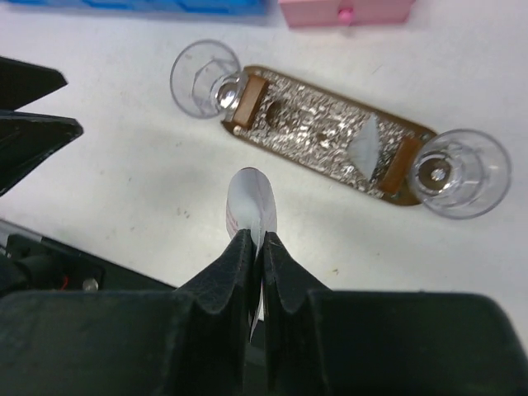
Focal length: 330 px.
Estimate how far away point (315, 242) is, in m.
0.449
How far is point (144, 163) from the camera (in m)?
0.504
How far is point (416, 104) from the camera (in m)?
0.405
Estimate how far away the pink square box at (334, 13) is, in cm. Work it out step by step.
Real size ≈ 14.7 cm
Edge pixels: (283, 13), (408, 13)
Size in the image = 408 - 283 = 125 px
Distance from the camera = focal length · real size / size in the image = 330 · 14.7 / 125 = 38.8 cm
